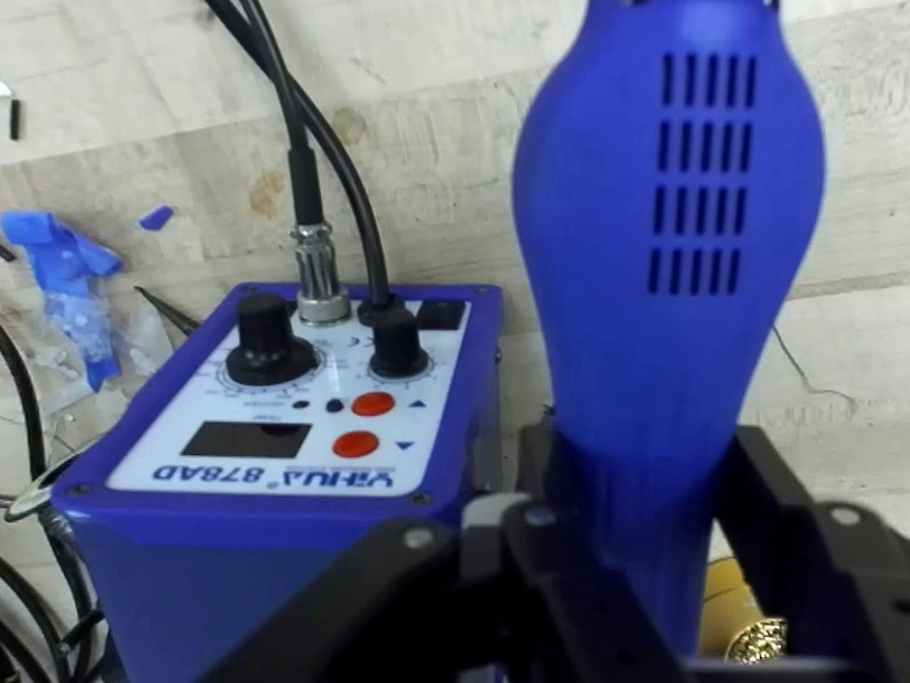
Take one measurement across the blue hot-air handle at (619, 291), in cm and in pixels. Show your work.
Physical size ≈ 4.4 cm
Endpoints: (527, 265), (767, 334)
Size in the image = √((767 − 527)² + (334 − 265)²) = 250 px
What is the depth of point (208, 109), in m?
0.280
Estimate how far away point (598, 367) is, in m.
0.143
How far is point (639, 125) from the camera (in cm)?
12.2
